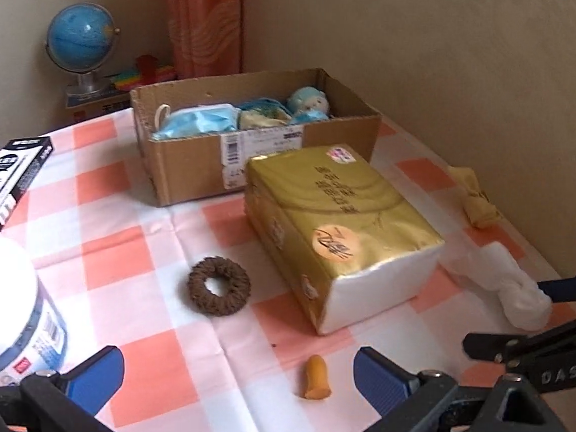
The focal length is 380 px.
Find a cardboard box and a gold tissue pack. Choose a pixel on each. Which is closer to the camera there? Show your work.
Cardboard box: pixel (188, 167), depth ≈ 30.9 cm
Gold tissue pack: pixel (353, 249), depth ≈ 21.8 cm
Comparison: 21.8 < 30.9
Closer: gold tissue pack
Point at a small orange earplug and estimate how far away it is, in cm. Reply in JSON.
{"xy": [317, 388], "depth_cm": 21.0}
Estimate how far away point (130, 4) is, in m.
0.961
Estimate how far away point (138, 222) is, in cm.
32.3
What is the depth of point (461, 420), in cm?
8.0
